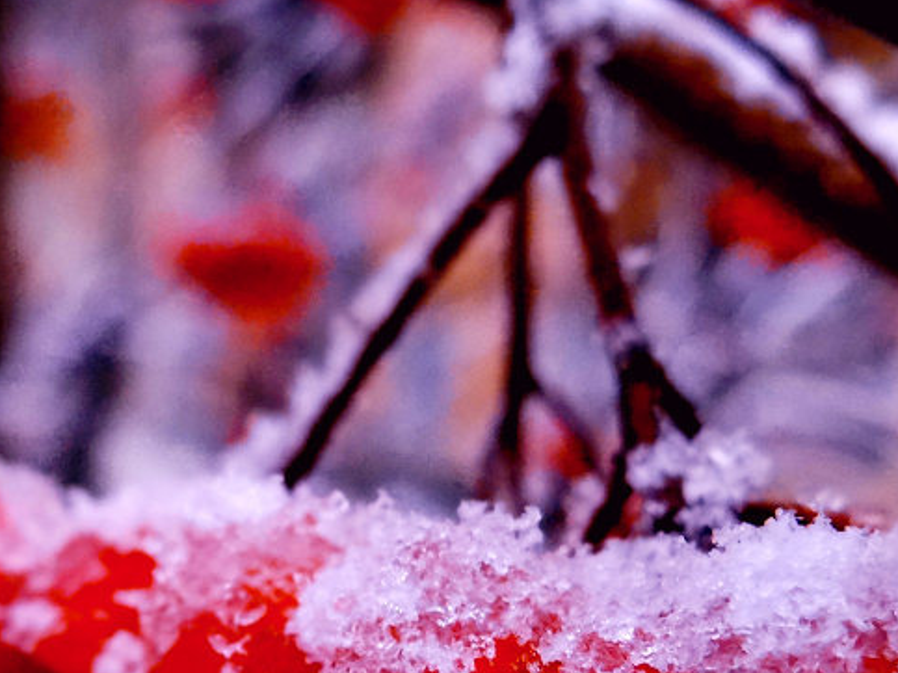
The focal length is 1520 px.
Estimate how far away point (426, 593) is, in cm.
3.5
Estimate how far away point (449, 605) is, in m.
0.035
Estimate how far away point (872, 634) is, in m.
0.034
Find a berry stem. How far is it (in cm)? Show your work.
Location: (411, 287)
Opposite edges: (279, 473), (549, 95)
Size in pixels = sqrt((549 - 279)^2 + (473 - 95)^2) = 465 px
Physical size: about 1.4 cm
Depth = focal length * physical size / size in pixels = 1520 * 1.4 / 465 = 4.6 cm
